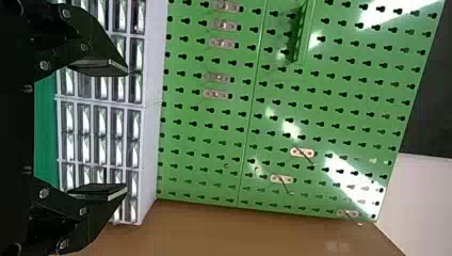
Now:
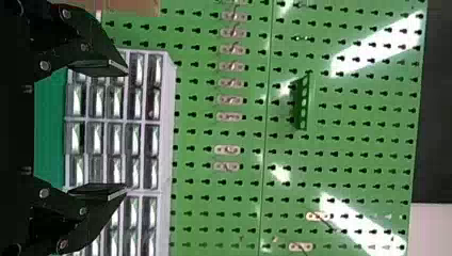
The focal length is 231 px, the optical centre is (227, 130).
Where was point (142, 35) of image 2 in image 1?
out of view
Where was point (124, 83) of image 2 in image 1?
out of view
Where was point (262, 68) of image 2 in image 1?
out of view
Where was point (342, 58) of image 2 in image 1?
out of view
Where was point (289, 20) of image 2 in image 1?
out of view
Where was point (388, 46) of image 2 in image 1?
out of view
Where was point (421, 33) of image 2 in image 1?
out of view
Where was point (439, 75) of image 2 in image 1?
out of view
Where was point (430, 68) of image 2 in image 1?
out of view
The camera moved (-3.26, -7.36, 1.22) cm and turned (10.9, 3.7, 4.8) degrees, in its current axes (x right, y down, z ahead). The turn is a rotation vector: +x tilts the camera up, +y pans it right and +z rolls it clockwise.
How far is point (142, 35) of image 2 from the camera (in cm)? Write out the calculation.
Same point in image 1: out of view, so can't triangulate
Estimated depth ≈ 65.6 cm
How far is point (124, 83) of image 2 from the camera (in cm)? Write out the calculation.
Same point in image 1: out of view, so can't triangulate
Estimated depth ≈ 51.6 cm
